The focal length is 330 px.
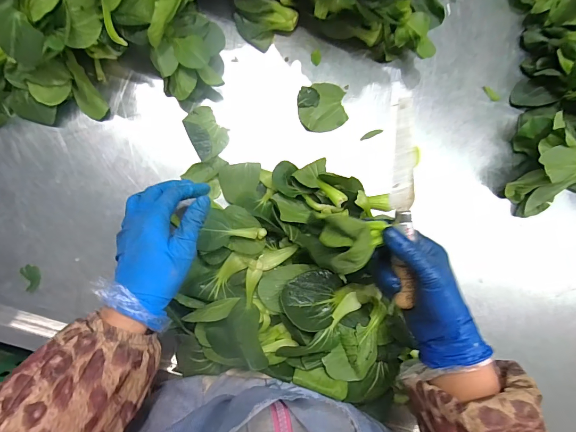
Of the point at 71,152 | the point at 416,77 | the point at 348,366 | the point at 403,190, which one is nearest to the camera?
the point at 403,190

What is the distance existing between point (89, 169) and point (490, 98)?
51.4 centimetres

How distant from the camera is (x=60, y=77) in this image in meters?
0.36

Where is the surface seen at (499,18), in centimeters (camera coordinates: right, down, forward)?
(28.5, -26.5, 44.5)

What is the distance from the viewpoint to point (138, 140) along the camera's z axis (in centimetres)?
39.3

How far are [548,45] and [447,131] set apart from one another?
15.5cm

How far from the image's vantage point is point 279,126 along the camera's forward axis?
437 mm

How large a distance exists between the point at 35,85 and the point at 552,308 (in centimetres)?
68.8

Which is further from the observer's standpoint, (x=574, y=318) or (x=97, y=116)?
(x=574, y=318)

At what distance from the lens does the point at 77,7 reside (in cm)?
30.5

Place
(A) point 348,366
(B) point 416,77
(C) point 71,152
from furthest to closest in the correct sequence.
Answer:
(B) point 416,77 → (C) point 71,152 → (A) point 348,366

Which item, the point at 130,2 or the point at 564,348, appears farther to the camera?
the point at 564,348

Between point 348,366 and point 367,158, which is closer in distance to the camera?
point 348,366

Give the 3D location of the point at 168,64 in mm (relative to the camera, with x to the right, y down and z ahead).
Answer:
(-129, -164, 357)

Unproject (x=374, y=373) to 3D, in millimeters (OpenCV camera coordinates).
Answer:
(96, 176, 368)

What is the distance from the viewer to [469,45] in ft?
1.44

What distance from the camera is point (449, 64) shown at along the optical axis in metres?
0.43

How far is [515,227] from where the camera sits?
1.475 feet

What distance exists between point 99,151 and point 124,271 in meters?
0.18

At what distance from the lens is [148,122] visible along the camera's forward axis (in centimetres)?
39.7

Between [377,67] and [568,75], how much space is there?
22.2 centimetres

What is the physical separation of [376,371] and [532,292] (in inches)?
10.04

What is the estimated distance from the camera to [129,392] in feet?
0.86
